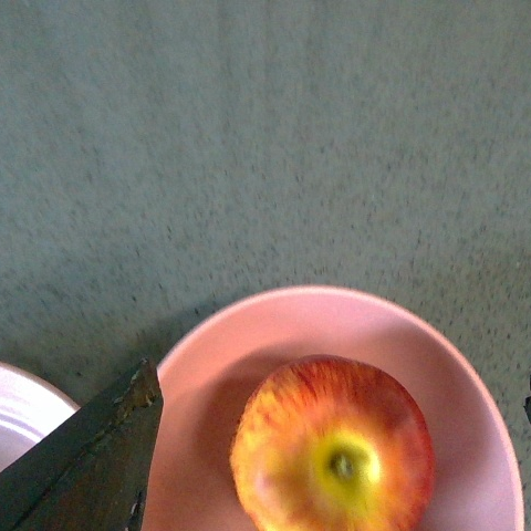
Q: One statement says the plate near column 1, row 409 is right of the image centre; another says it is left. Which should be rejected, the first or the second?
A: the first
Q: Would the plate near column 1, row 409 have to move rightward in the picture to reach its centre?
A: yes
